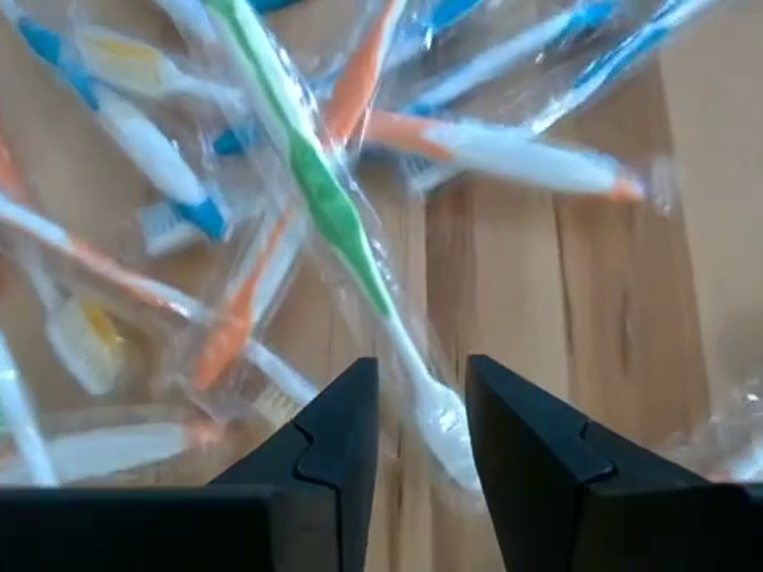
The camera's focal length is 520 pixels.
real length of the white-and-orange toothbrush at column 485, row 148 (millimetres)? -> 90 mm
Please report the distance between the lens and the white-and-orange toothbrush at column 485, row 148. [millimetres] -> 160 mm
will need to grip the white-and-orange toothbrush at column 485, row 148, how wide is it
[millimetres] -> 16 mm
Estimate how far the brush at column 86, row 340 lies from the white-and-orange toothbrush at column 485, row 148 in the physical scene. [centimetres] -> 13.6 cm
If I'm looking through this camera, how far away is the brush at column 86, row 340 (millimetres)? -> 157 mm
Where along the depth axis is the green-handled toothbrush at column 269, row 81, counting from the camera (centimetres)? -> 15.0 cm
